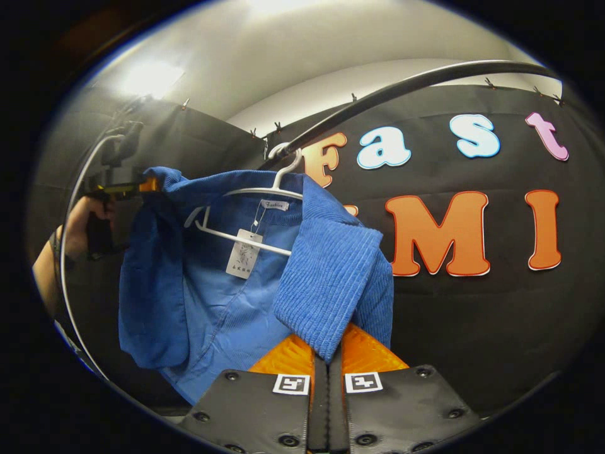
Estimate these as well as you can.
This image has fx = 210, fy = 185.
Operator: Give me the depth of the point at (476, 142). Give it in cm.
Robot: 50.1
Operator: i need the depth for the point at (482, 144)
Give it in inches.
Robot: 19.0
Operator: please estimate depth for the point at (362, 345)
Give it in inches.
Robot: 3.6
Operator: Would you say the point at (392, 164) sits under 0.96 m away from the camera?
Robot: Yes
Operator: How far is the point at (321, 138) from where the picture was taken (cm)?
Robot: 105.0
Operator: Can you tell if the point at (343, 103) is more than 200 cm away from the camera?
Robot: No
